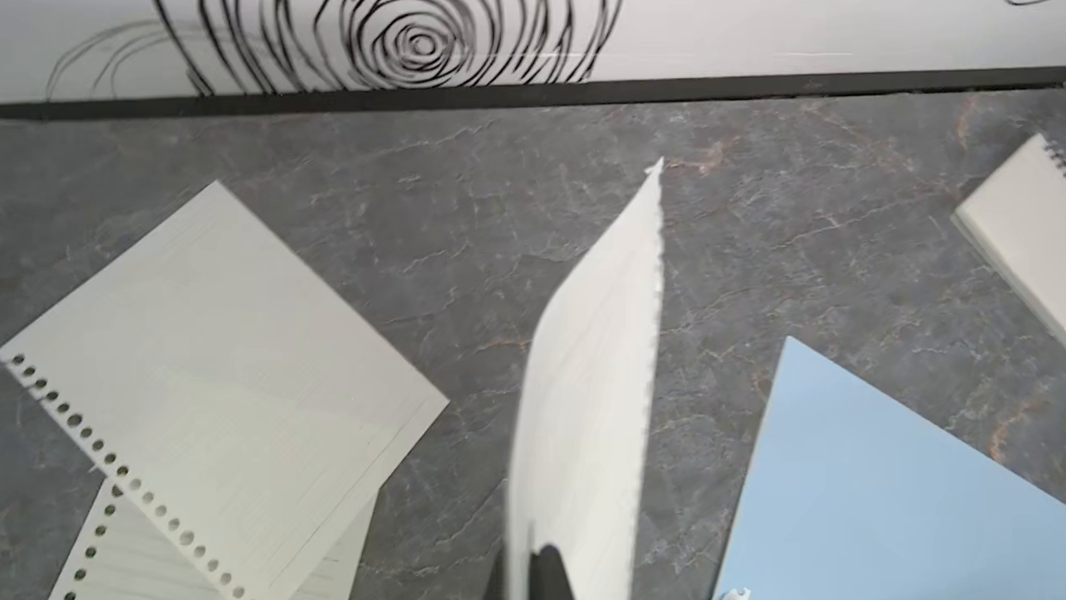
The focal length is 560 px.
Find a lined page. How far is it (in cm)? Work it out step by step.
Location: (205, 365)
Edge pixels: (102, 271), (354, 517)
Apparent size = sqrt((354 - 102)^2 + (517 - 271)^2) = 352 px
Real size: about 20.4 cm
Distance = focal length * real size / apparent size = 560 * 20.4 / 352 = 32.5 cm
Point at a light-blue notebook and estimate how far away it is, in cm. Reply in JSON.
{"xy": [907, 597], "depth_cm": 35.9}
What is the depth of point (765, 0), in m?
0.449
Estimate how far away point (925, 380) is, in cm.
41.9
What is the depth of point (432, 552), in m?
0.315
